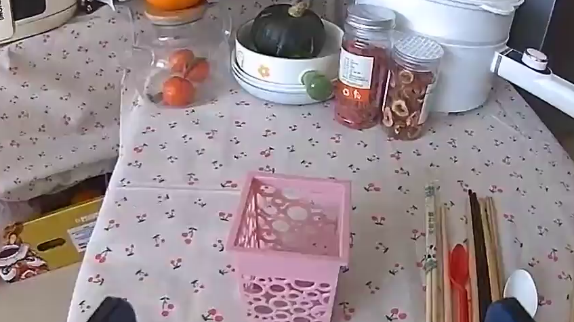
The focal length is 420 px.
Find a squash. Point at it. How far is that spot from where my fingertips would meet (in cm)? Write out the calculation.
Where the fingertips would meet: pixel (308, 292), depth ~ 13.1 cm
Squash: pixel (284, 31), depth ~ 50.2 cm
Ahead = object depth - fingertip depth = 50.2 - 13.1 = 37.1 cm
Right of the fingertips ~ -3.1 cm
Down from the fingertips ~ -22.8 cm
Straight-line distance = sqrt(ahead**2 + right**2 + down**2) = sqrt(37.1**2 + (-3.1)**2 + (-22.8)**2) = 43.7 cm
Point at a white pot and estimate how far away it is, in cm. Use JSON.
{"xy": [449, 1], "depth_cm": 42.1}
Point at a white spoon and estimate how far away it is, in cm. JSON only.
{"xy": [517, 279], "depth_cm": 34.2}
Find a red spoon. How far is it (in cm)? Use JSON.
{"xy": [457, 260], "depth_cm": 36.2}
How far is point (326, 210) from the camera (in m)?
0.314
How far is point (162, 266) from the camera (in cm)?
35.0
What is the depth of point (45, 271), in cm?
66.0
